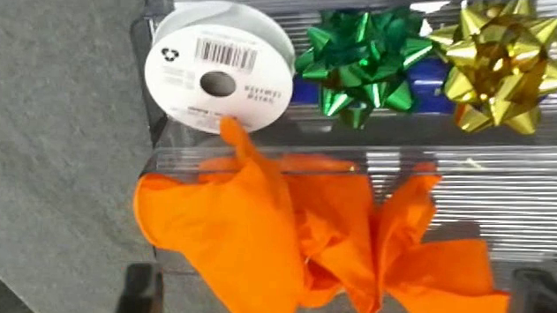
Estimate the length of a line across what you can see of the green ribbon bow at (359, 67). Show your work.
Real span ≈ 5.9 cm
Edge pixels: (297, 72), (415, 64)
Span in the image = √((415 − 297)² + (72 − 64)²) = 118 px
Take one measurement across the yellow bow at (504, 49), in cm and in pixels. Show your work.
Real span ≈ 6.0 cm
Edge pixels: (504, 3), (504, 125)
Span in the image = 125 − 3 = 122 px
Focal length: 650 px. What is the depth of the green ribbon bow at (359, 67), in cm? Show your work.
Distance = focal length × real span ÷ span in the image = 650 × 5.9 ÷ 118 = 32.5 cm
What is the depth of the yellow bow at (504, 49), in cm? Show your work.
Distance = focal length × real span ÷ span in the image = 650 × 6.0 ÷ 122 = 32.0 cm
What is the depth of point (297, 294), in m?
0.336
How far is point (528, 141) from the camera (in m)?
0.340
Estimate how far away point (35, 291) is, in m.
0.592
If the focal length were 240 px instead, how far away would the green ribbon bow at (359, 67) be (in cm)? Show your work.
Distance = focal length × real span ÷ span in the image = 240 × 5.9 ÷ 118 = 12.0 cm
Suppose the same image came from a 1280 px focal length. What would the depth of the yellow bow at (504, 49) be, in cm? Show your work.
Distance = focal length × real span ÷ span in the image = 1280 × 6.0 ÷ 122 = 63.0 cm
